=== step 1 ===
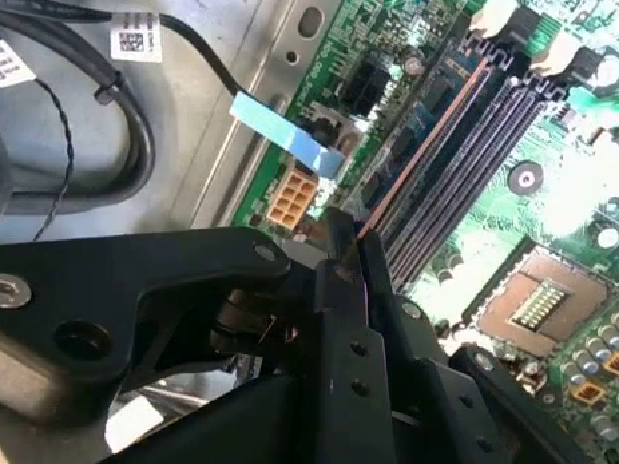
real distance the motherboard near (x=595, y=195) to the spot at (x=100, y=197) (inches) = 6.8
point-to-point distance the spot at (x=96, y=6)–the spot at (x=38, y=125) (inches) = 1.9
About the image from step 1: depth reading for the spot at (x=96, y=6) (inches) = 6.5
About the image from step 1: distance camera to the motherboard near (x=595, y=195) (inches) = 7.0
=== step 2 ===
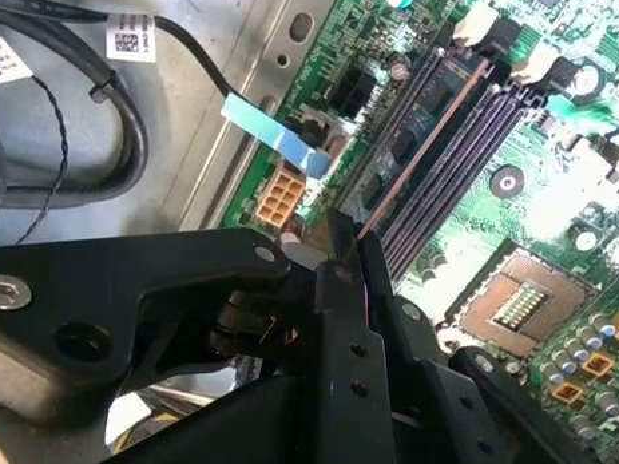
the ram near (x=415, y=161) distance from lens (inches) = 6.8
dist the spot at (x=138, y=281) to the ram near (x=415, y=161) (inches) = 4.4
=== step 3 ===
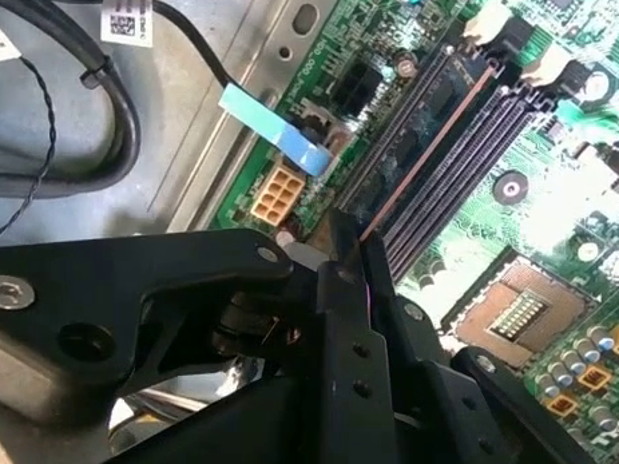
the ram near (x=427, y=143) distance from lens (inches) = 6.4
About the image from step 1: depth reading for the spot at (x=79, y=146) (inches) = 7.5
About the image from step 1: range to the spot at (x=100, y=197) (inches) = 7.5
